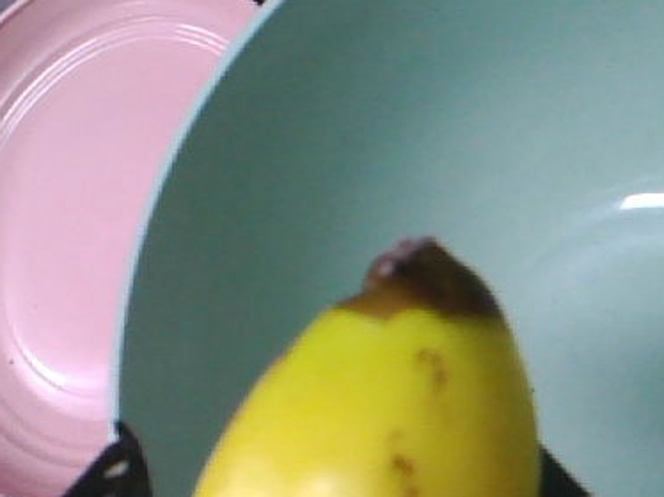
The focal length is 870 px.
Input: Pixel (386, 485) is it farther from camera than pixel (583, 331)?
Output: nope
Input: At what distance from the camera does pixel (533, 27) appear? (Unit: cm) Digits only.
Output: 20.6
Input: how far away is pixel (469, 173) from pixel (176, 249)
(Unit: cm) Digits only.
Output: 8.0
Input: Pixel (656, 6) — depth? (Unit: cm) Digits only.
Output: 19.7
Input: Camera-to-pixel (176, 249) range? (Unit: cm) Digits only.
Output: 20.2
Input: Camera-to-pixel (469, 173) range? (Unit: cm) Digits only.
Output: 23.0
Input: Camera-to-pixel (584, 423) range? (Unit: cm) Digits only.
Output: 22.1
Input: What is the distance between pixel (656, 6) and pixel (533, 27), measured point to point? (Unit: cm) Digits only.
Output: 2.6
